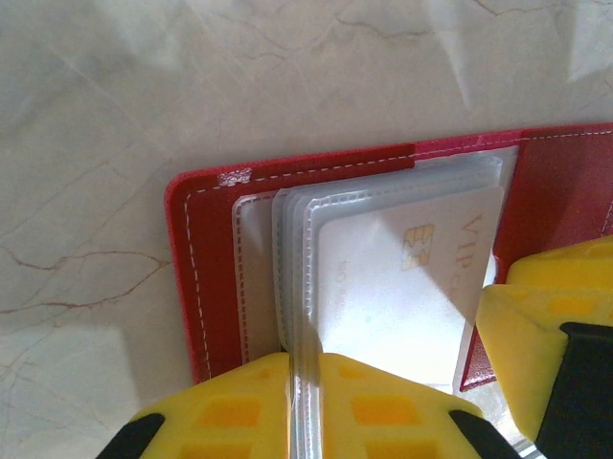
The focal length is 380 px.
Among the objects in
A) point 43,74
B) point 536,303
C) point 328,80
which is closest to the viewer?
point 43,74

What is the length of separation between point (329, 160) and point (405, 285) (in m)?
0.037

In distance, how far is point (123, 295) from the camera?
76 mm

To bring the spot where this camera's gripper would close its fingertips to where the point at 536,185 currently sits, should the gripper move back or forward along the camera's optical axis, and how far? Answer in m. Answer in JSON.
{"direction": "forward", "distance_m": 0.026}

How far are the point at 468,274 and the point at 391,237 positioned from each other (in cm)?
3.3

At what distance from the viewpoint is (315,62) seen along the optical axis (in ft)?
0.246

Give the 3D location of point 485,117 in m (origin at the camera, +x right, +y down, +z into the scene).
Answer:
(0.050, -0.031, 0.101)

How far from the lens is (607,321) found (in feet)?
0.275

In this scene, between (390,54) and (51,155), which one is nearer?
(51,155)

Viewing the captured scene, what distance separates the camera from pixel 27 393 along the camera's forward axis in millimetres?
75

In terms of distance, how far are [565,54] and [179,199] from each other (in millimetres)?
113

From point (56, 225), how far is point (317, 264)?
1.93 inches

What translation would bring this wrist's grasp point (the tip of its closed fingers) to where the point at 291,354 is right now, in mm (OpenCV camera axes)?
(-3, -5, -2)

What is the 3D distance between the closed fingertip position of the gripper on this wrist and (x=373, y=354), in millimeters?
19

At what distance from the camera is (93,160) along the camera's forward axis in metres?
0.064

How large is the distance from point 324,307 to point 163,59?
0.058m

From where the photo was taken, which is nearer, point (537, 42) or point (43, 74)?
point (43, 74)

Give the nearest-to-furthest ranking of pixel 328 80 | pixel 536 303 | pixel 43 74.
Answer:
pixel 43 74 → pixel 328 80 → pixel 536 303

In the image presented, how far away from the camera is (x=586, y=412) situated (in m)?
0.082

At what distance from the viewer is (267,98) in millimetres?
74

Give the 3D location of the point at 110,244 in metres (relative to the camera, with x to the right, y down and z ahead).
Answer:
(-0.036, 0.003, 0.071)

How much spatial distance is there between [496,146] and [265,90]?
6.9 cm

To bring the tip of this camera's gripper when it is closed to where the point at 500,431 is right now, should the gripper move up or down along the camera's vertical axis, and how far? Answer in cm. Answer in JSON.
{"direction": "down", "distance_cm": 6.9}

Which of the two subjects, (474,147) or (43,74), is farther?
(474,147)

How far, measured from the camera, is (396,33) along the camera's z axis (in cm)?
8.0

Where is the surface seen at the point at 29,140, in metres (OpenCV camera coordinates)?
(-0.043, -0.015, 0.059)

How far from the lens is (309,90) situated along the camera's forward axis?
7.7 centimetres
